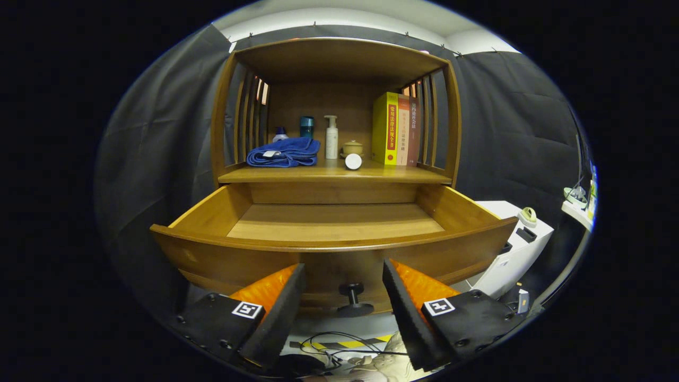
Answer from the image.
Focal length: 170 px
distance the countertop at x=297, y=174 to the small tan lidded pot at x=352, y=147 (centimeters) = 30.2
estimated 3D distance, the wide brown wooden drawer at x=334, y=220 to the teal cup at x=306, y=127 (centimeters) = 41.0
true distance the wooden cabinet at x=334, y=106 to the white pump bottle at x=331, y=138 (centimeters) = 16.0
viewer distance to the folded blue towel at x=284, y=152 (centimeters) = 41.2
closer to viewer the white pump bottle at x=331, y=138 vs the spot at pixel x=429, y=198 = spot at pixel x=429, y=198
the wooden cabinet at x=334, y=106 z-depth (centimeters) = 59.0
